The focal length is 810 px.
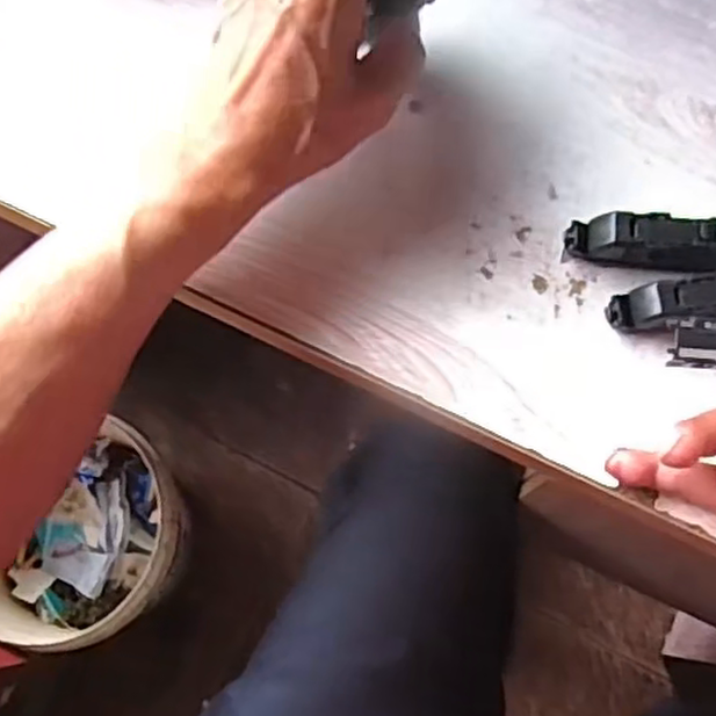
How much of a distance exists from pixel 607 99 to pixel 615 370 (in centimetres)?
14.3

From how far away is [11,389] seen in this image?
0.304 m

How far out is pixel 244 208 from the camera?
0.343 metres

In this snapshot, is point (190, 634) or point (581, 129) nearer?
point (581, 129)

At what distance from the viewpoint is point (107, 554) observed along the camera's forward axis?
0.983 m

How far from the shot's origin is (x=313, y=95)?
333mm

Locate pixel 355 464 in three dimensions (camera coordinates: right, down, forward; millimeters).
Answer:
(-3, 93, 696)

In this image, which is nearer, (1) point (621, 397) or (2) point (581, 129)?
(1) point (621, 397)

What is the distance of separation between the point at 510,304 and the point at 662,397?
0.080m

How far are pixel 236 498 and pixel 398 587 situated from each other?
0.608 metres

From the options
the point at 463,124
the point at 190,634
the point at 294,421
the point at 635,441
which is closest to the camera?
the point at 635,441

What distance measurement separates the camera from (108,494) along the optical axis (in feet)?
3.340

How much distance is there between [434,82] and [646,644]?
2.877 feet

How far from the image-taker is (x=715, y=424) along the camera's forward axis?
0.334 meters

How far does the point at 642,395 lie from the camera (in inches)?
14.67

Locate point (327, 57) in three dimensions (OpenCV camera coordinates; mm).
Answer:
(-13, -121, 329)

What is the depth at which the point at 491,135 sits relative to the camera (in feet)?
1.345

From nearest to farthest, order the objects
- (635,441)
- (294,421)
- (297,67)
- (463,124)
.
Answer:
(297,67), (635,441), (463,124), (294,421)

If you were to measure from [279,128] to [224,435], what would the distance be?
34.80 inches

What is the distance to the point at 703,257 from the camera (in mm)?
373

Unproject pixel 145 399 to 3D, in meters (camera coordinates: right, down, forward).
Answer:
(-0.326, 0.064, 1.215)

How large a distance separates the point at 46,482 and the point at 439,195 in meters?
0.226
